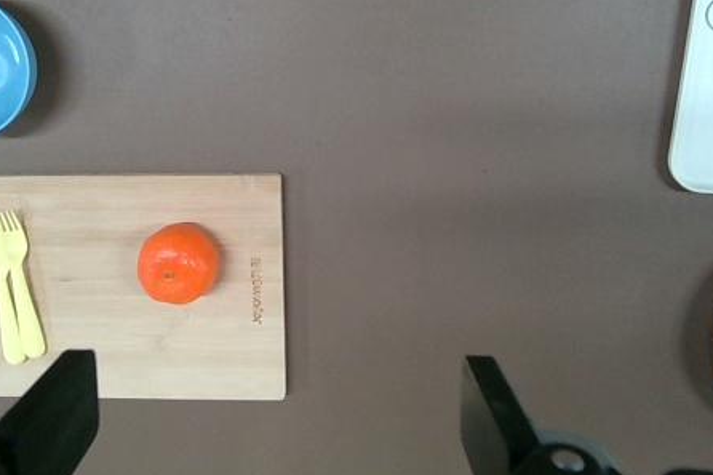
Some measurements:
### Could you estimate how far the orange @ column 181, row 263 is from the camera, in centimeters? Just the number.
56.7

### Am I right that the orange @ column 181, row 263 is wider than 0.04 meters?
yes

